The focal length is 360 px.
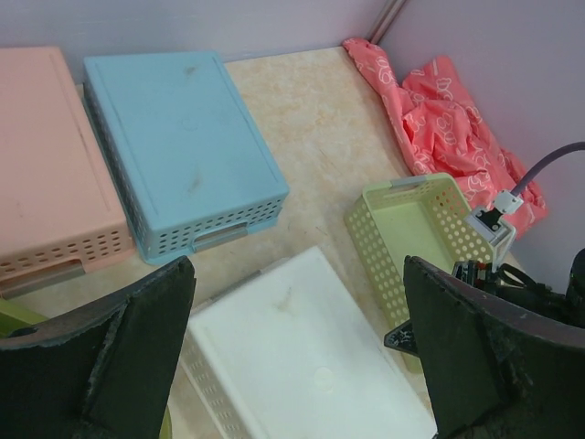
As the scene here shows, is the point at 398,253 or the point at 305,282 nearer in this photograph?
the point at 305,282

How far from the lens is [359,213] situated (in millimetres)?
562

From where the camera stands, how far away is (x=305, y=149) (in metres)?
0.65

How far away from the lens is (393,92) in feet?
2.38

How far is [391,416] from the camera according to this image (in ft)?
1.33

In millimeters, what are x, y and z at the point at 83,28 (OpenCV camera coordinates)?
(-292, -261, 483)

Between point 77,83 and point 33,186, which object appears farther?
point 77,83

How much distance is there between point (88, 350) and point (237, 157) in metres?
0.42

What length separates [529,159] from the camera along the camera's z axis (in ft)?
2.31

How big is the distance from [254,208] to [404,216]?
31.8cm

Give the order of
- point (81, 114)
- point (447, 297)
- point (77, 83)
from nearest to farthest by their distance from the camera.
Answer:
point (447, 297)
point (81, 114)
point (77, 83)

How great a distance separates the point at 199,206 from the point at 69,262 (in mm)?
157

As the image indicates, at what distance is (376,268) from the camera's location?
557mm

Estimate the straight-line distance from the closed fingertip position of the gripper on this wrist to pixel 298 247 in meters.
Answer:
0.41

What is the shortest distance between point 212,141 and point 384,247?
0.29 meters

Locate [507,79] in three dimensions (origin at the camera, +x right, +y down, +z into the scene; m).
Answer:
(0.410, -0.274, 0.687)

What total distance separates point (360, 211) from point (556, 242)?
17.98 inches

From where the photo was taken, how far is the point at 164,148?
446mm

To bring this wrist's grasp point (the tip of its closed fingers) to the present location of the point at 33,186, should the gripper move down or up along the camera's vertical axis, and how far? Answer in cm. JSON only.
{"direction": "up", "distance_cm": 5.5}

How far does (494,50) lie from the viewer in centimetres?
68.7

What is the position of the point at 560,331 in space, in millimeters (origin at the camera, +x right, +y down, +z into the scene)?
(53, 23, 72)

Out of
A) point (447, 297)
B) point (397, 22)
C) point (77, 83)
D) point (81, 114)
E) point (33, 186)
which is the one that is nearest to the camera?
point (447, 297)

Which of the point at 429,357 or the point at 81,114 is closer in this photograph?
the point at 429,357

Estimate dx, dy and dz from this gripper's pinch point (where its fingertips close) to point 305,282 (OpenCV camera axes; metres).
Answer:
(0.010, 0.058, 0.294)

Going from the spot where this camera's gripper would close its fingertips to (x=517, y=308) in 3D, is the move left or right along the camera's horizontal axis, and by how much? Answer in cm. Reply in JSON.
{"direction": "right", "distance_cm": 5.6}

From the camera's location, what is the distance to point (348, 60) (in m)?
0.82

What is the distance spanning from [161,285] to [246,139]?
0.41 metres
